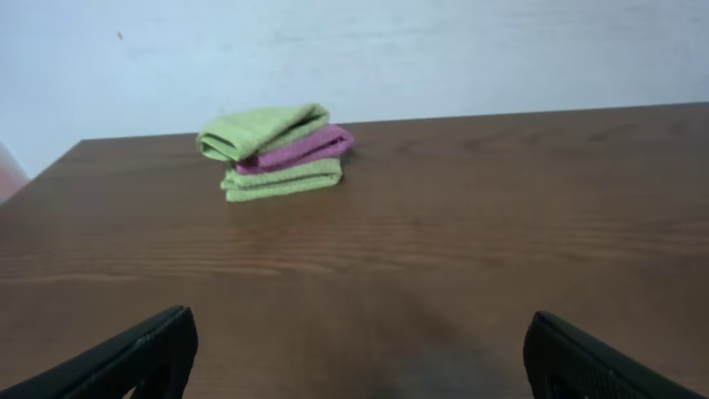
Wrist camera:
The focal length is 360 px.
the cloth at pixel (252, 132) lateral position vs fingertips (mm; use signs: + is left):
+130
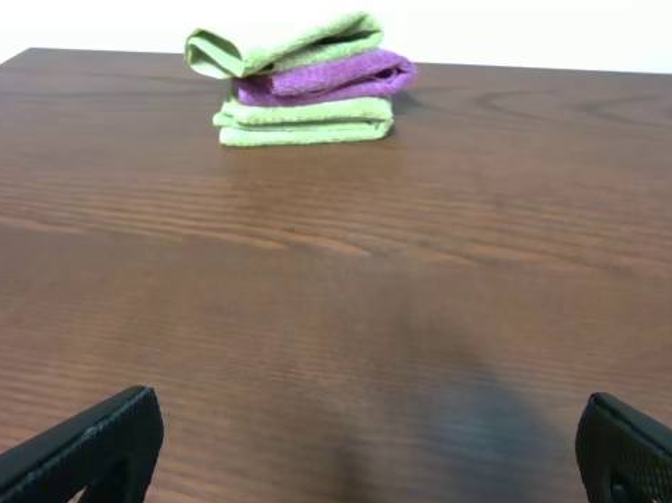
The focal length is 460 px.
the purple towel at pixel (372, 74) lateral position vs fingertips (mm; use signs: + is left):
-6
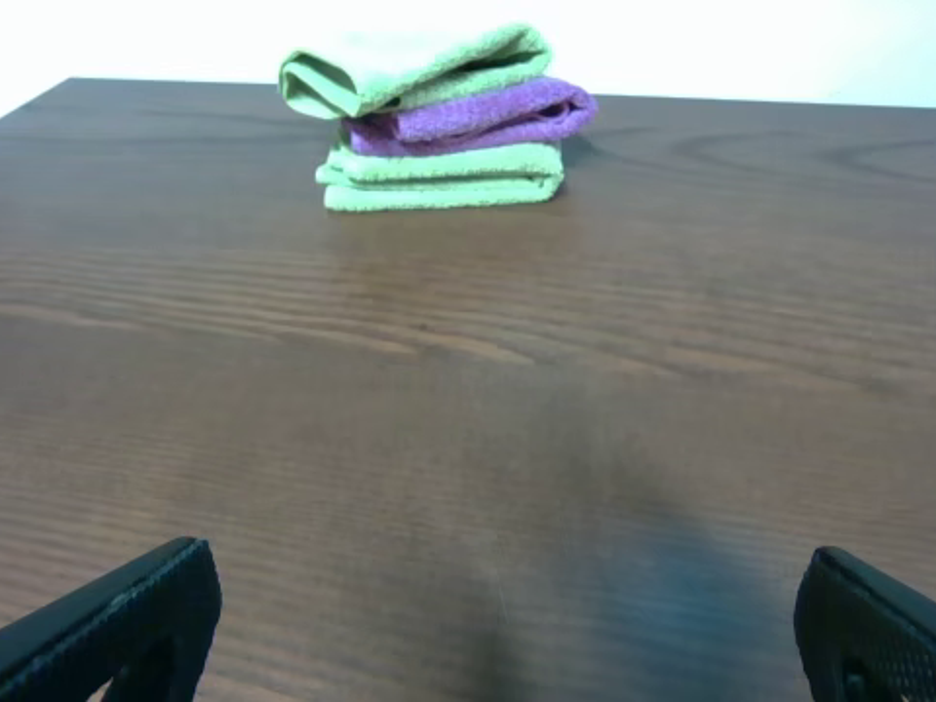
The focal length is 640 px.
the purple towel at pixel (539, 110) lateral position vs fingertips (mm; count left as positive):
-24
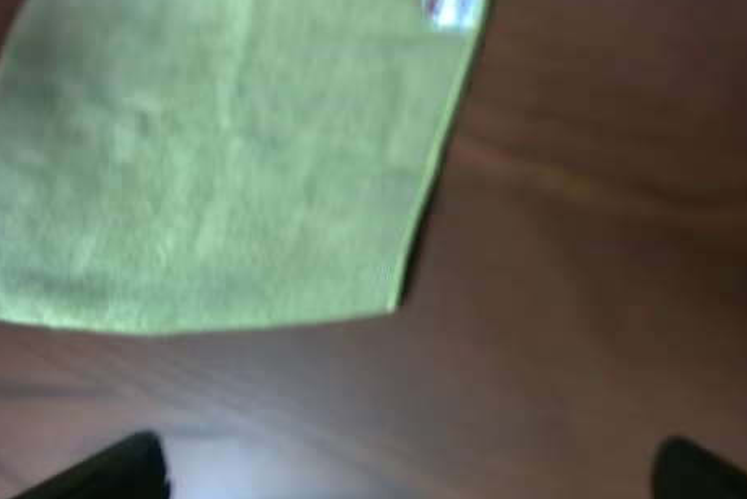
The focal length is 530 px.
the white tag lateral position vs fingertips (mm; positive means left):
-35
